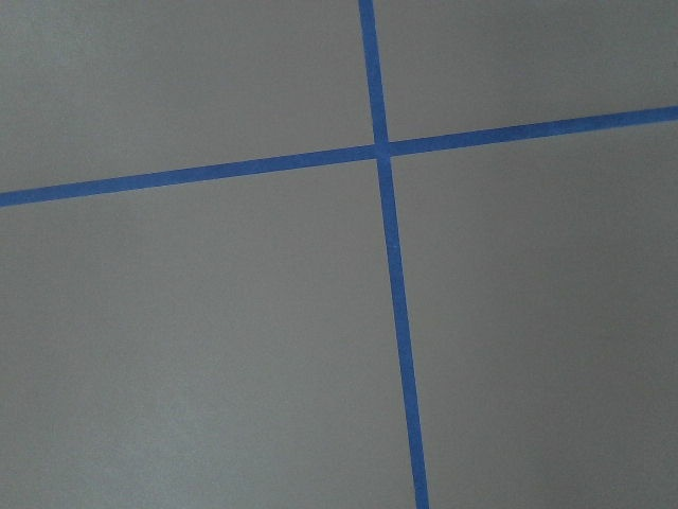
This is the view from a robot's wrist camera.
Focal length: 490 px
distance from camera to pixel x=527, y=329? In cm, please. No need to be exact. Maybe 36 centimeters.
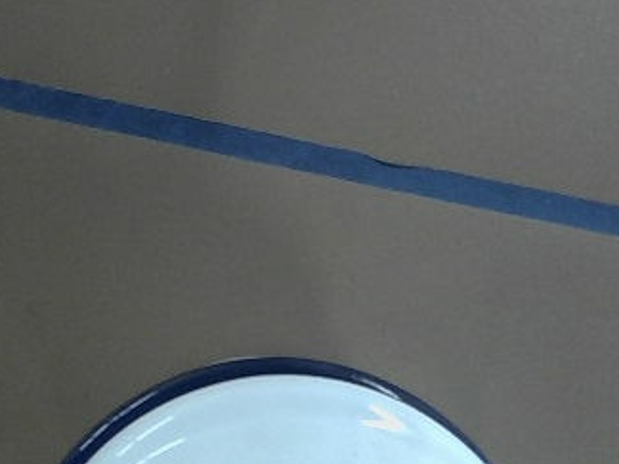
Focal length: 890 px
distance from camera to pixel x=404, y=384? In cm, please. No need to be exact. Maybe 28 centimeters.
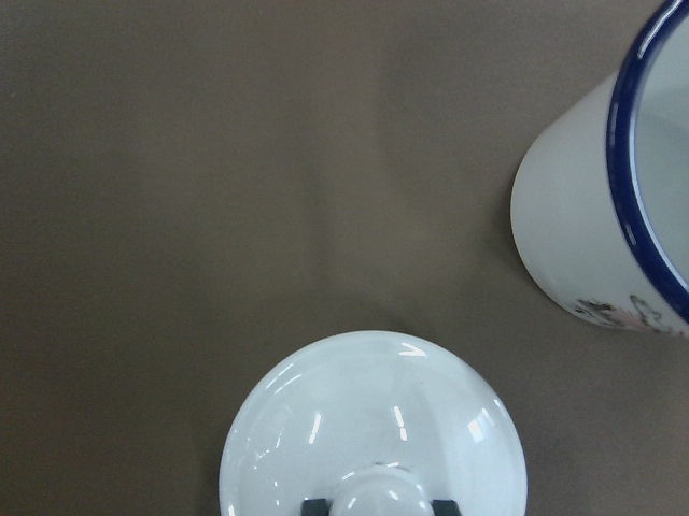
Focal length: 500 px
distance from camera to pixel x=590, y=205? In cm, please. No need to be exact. Maybe 14 centimeters.
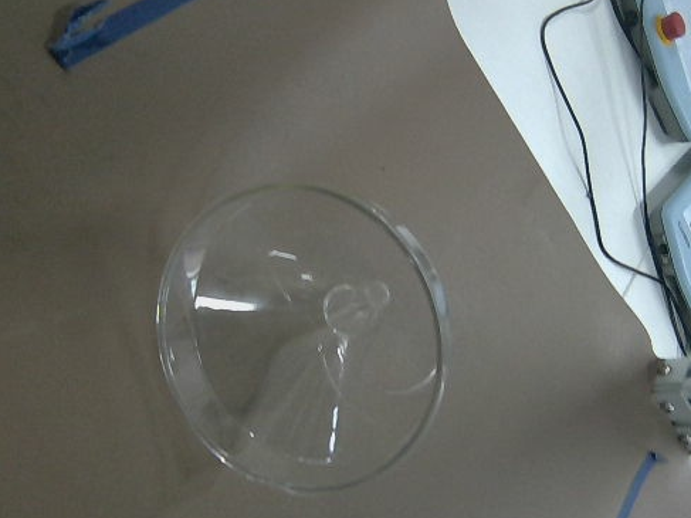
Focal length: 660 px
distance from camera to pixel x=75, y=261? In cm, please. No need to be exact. Maybe 26 centimeters.
